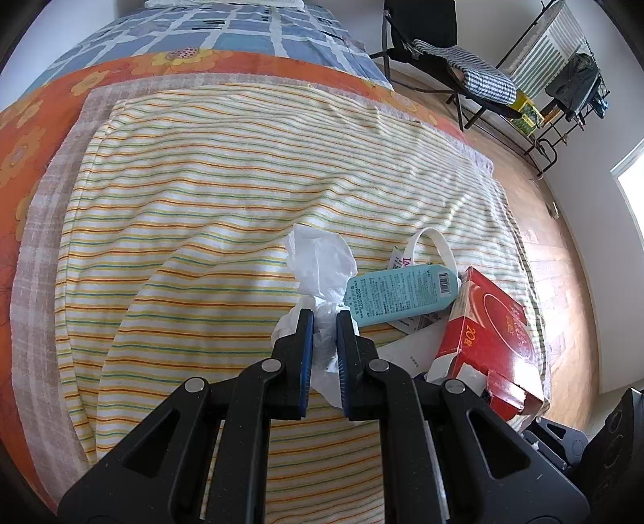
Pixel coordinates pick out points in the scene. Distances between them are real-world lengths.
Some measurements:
Based on this photo, what's the distance between the point at (306, 444) and the point at (440, 89)?
211.2 cm
depth of the point at (494, 225)
28.9 cm
Between the point at (391, 87) and the point at (146, 207), what's the distance?
51.0 cm
camera to the point at (391, 87) distance pls
42.6 cm
What's the camera depth reading for the point at (140, 197)?
13.5 cm
